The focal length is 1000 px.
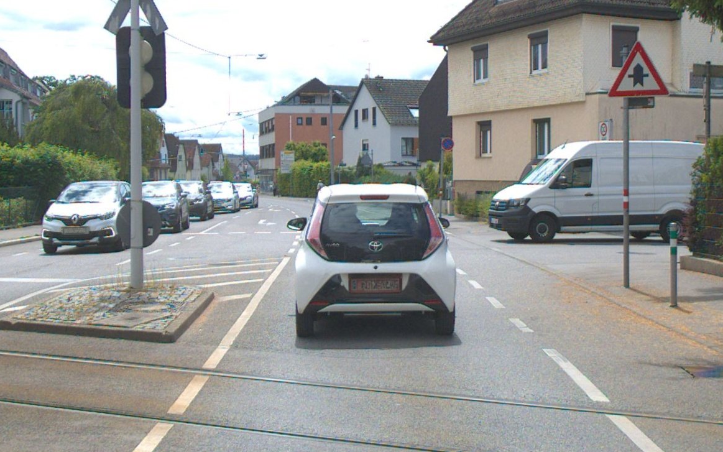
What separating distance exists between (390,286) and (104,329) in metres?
2.89

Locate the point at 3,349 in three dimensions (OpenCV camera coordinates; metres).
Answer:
(-3.36, 1.10, 9.47)

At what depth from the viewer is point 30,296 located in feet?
43.8

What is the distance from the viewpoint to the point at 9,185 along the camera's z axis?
37.4 m

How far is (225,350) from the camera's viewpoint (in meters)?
9.39

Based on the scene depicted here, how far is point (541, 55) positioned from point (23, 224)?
19229mm

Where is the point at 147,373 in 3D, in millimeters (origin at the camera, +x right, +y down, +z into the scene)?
(-1759, 1153, 8307)

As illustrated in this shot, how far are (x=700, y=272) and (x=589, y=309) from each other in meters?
4.08

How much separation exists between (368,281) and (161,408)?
9.22ft

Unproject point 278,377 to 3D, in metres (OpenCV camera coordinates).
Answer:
(-0.67, 1.16, 8.17)

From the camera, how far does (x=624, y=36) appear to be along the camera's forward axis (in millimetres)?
34062

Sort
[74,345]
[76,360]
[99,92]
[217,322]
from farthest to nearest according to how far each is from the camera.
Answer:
[99,92] → [217,322] → [74,345] → [76,360]

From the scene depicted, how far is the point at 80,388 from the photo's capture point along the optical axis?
771 centimetres

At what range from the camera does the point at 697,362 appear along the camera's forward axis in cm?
869

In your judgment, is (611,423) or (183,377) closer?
(611,423)

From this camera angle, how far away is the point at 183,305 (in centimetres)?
1165

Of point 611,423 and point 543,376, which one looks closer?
point 611,423

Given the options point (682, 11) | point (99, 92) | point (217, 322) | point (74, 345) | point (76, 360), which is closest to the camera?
point (76, 360)

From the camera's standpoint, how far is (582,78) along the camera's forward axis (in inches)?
1317

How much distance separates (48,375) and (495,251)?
15.7 m

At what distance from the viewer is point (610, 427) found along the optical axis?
6.67 meters

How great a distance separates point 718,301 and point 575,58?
74.2ft

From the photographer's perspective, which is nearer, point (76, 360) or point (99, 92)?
point (76, 360)
